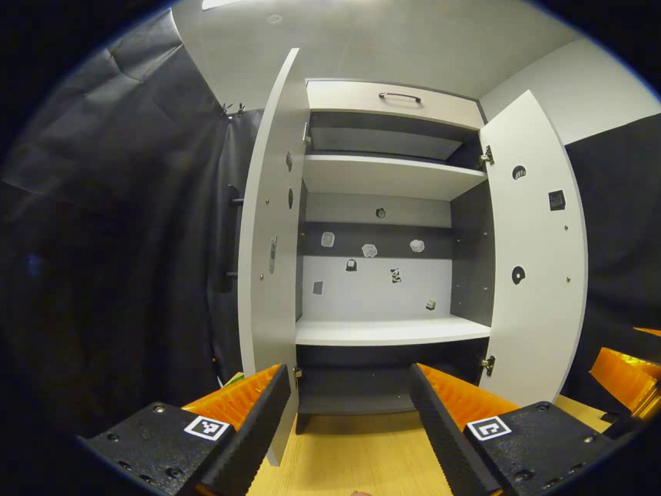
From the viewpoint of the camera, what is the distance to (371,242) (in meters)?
0.770

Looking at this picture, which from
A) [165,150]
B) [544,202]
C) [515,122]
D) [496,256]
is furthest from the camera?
[165,150]

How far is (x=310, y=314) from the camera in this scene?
76.7 centimetres

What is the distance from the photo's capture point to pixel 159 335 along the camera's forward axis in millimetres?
569

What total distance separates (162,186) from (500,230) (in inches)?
35.75

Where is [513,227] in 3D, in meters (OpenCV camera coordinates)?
(0.375, -0.054, 0.402)

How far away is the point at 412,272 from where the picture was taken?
75.7 cm

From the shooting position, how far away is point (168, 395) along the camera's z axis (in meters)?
0.521

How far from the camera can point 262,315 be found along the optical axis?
0.270 m

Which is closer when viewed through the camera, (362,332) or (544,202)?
(544,202)

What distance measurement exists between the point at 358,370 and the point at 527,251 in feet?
2.169

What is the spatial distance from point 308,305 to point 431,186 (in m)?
0.563

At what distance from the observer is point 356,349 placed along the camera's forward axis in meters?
0.759

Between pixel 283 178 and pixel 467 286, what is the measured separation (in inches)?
23.62

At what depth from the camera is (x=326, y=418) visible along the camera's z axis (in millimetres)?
559

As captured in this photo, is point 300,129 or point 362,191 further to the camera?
point 362,191

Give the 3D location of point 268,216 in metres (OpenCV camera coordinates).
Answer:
(-0.076, -0.043, 0.292)

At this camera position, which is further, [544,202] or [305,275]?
[305,275]

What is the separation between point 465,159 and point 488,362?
0.635 m

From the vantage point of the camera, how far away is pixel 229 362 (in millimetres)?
852

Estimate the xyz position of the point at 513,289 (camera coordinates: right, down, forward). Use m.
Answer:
(0.375, 0.094, 0.398)

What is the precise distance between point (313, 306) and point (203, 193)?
0.639 metres

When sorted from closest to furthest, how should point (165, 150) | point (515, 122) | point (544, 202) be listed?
1. point (544, 202)
2. point (515, 122)
3. point (165, 150)
